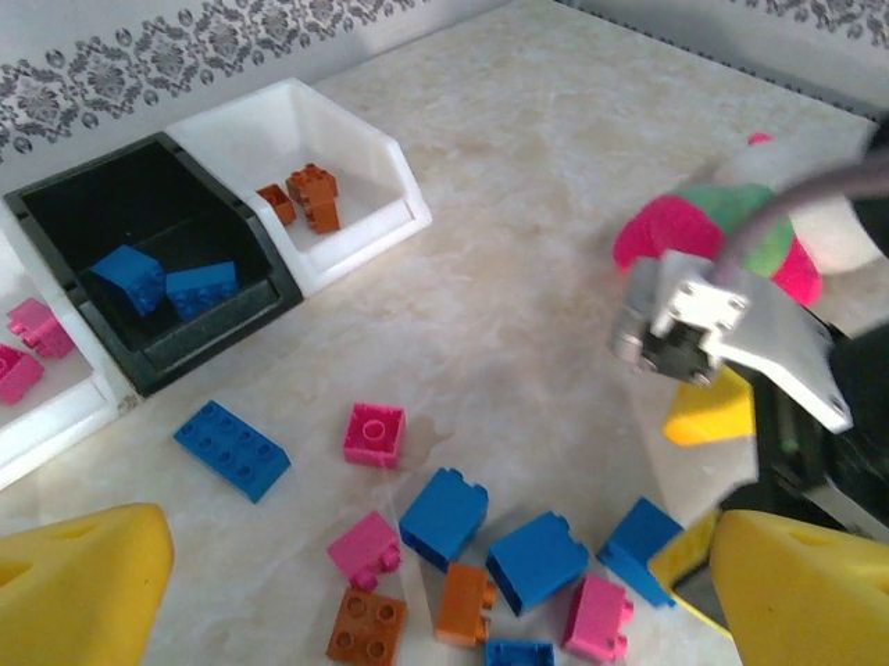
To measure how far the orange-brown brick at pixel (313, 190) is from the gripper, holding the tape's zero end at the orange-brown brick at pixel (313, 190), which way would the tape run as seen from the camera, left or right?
Right
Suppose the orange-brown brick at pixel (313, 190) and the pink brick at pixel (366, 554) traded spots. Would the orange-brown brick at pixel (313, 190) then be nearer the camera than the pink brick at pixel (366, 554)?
Yes
